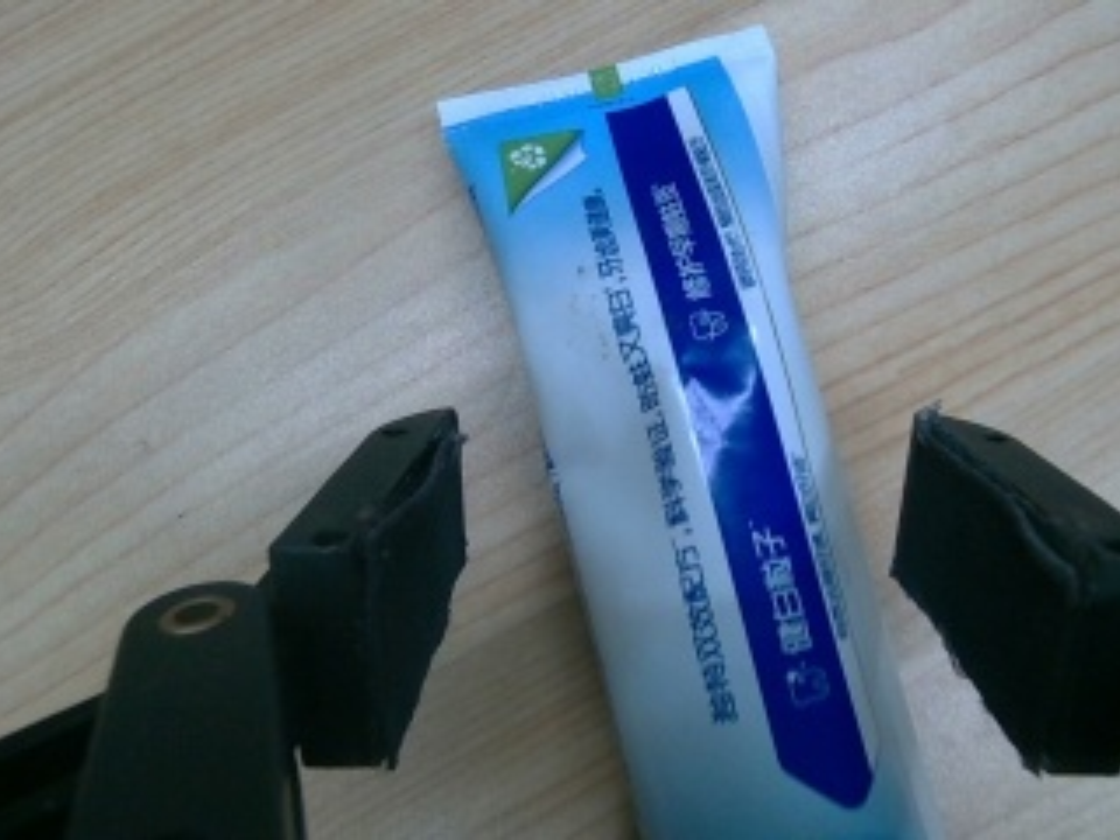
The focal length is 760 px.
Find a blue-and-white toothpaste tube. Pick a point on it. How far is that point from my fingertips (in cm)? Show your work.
Where the fingertips would meet: pixel (674, 471), depth ≈ 11.4 cm
Blue-and-white toothpaste tube: pixel (617, 159), depth ≈ 12.3 cm
Forward = object depth - fingertip depth = 12.3 - 11.4 = 0.9 cm
Right of the fingertips ≈ -0.8 cm
Down from the fingertips ≈ -5.0 cm
Distance = sqrt(forward^2 + right^2 + down^2) = sqrt(0.9^2 + (-0.8)^2 + (-5.0)^2) = 5.1 cm
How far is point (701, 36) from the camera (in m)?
0.145
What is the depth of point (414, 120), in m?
0.143
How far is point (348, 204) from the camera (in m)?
0.140
